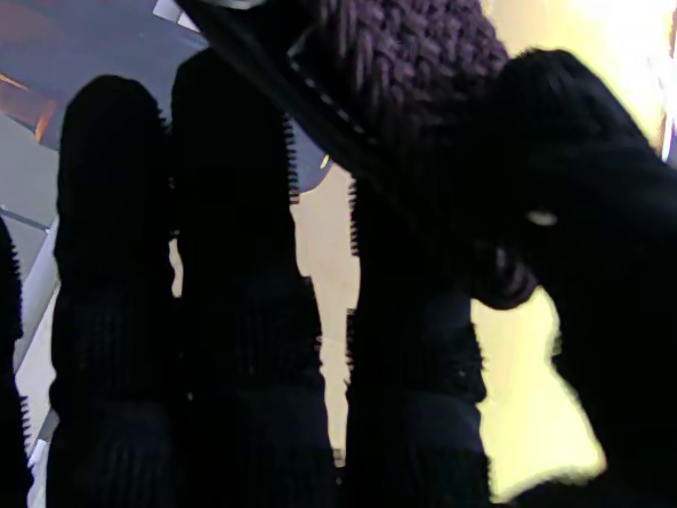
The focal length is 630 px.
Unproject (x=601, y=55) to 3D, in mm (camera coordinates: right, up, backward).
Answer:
(208, 162, -534)

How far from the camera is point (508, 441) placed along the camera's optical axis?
432 millimetres

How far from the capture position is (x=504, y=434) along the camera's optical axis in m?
0.433

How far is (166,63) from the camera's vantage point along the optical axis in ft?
1.336

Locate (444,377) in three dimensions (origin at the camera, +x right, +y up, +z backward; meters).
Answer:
(0.018, -0.022, -0.117)

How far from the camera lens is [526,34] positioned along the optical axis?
51.6 centimetres

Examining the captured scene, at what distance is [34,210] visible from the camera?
0.363 metres

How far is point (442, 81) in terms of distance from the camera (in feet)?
0.299

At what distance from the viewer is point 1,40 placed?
377 mm

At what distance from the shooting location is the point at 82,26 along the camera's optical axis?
39.5cm

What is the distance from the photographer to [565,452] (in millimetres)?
438

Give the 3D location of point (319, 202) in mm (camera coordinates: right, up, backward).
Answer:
(-15, 35, -419)

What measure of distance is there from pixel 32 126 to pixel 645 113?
1.524 ft
